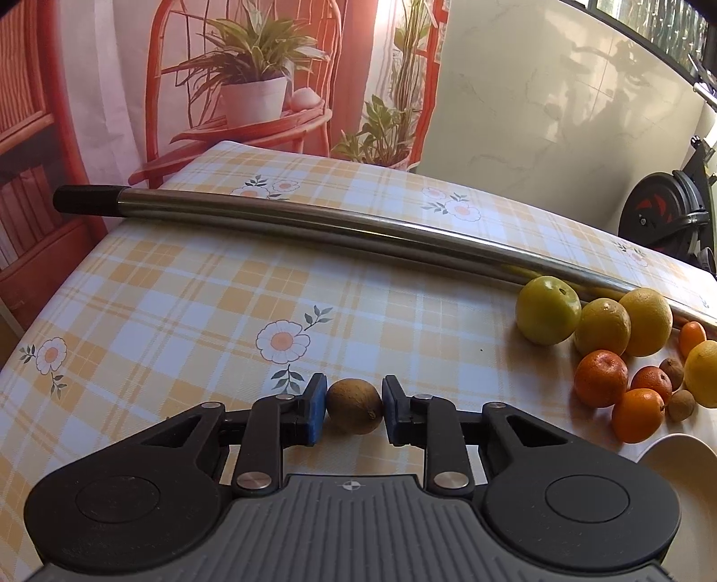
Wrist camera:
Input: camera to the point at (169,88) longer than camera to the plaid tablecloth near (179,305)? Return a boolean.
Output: True
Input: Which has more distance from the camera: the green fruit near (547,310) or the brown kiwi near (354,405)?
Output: The green fruit
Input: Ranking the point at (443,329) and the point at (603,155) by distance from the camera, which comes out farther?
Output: The point at (603,155)
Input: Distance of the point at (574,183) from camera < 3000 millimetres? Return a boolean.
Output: True
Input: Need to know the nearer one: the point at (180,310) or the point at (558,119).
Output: The point at (180,310)
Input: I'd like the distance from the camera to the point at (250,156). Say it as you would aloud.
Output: Three hundred seventy-five millimetres
